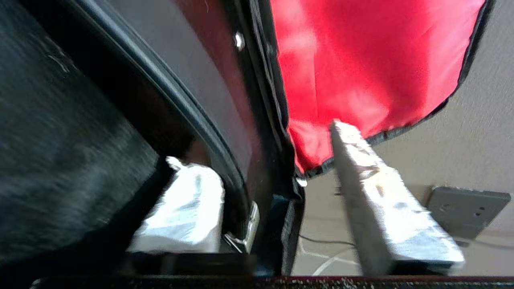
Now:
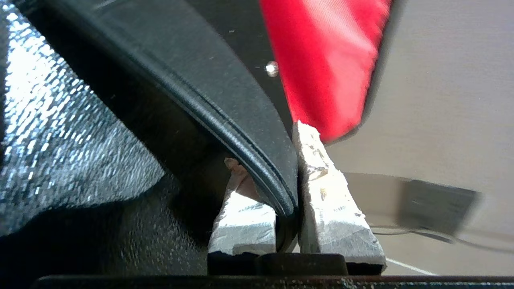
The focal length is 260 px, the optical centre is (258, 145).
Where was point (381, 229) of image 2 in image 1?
hidden
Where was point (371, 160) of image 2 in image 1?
[454, 151]
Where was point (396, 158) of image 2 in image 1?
[490, 149]
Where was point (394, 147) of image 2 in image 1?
[496, 136]
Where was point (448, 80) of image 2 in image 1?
out of view
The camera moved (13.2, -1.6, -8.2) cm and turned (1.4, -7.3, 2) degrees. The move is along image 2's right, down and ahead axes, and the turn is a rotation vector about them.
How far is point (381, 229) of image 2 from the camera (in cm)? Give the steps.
Match in image 1: hidden, so can't triangulate
Depth ~ 53.9 cm
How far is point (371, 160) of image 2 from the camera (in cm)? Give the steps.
Match in image 1: (454, 151)
Lens distortion: small
Without the rotation = (454, 151) rotated by (-1.4, 7.3, -2) degrees = (512, 150)
Shift in x = 512 - 371 = 141 px
Pixels from centre = 512 - 258 = 254 px
Depth = (focal length * move right - pixels from centre * move ahead) / shift = (260 * 13.2 - 254 * (-8.2)) / 141 = (3432 - (-2082.8)) / 141 = 5514.8 / 141 = 39.1 cm
